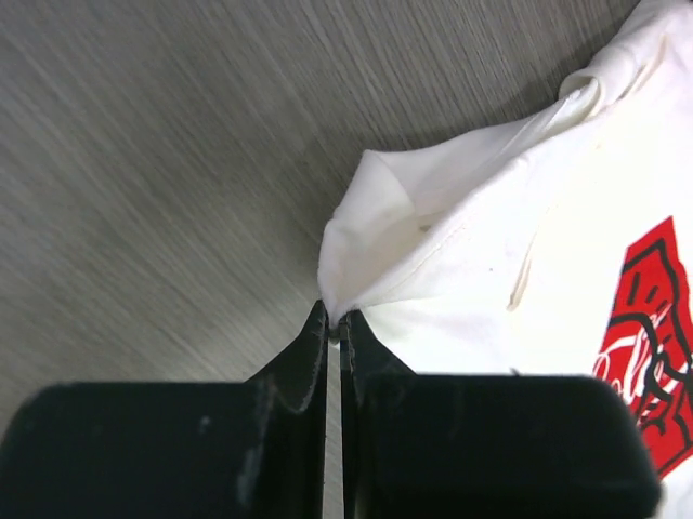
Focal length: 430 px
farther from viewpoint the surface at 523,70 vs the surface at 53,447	surface at 523,70
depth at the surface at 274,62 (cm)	18
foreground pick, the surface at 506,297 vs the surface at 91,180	surface at 91,180
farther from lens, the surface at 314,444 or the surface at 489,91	surface at 489,91
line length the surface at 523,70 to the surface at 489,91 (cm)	2
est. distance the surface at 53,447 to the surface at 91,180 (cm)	17
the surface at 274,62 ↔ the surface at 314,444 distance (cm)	17
